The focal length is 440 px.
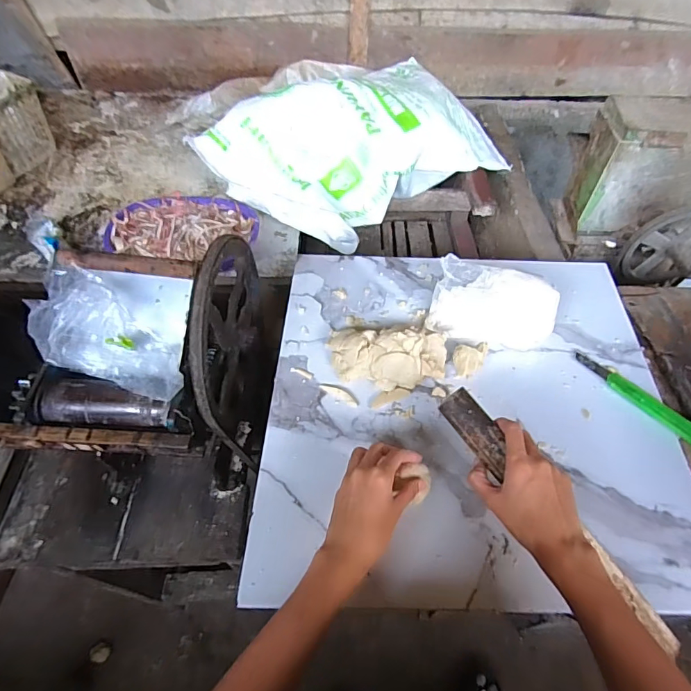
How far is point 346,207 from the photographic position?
1056 millimetres

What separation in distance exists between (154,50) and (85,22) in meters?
0.17

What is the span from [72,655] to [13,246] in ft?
3.11

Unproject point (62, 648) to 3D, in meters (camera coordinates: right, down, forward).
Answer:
(-0.667, 0.726, 1.075)

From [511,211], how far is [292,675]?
1.13 meters

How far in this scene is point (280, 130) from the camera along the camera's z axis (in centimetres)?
104.4

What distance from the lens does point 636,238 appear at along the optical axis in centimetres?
89.5

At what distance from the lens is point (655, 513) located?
0.45 metres

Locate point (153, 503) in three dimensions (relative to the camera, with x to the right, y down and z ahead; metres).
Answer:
(-0.295, 0.248, 0.706)

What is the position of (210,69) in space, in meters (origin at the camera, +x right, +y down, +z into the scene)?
(-0.399, -0.829, 1.426)

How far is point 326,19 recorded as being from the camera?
135.4 cm

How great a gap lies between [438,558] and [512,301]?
32.9 centimetres

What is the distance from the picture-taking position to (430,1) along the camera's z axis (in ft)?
4.36

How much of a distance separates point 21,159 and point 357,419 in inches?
45.56

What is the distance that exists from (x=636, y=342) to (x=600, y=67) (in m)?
1.36

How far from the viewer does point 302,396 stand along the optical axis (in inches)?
22.04

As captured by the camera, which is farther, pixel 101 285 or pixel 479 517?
pixel 101 285

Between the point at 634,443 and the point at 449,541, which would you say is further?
the point at 634,443

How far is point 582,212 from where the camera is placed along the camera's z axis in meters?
0.96

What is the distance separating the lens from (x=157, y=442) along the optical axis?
52.5 cm

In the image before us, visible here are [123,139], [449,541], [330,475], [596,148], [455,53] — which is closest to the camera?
[449,541]

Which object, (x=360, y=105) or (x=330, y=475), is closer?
(x=330, y=475)

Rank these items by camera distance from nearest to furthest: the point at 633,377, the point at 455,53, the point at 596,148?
the point at 633,377 → the point at 596,148 → the point at 455,53
